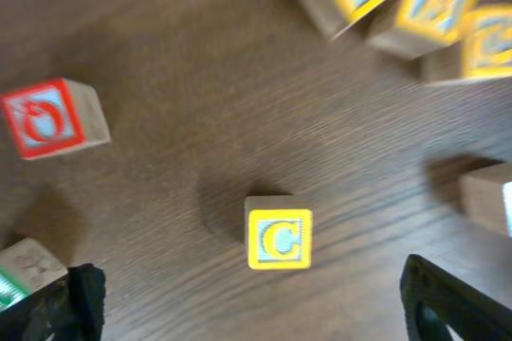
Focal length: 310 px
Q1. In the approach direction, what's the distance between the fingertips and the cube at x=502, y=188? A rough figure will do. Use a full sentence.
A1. Along the tool axis, the cube at x=502, y=188 sits beyond the tool tip by 6 centimetres.

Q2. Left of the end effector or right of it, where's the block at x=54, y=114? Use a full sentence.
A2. To center on the block at x=54, y=114, the arm must translate left.

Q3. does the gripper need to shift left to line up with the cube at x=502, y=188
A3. No.

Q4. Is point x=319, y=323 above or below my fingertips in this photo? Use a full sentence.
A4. In the photo, point x=319, y=323 is below the fingertips.

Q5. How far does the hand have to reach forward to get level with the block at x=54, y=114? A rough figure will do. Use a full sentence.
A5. The forward distance from the fingertips along the gripper's pointing direction to the block at x=54, y=114 is 6 centimetres.

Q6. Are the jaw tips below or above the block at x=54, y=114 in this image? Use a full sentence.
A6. In the image, the jaw tips are below the block at x=54, y=114.

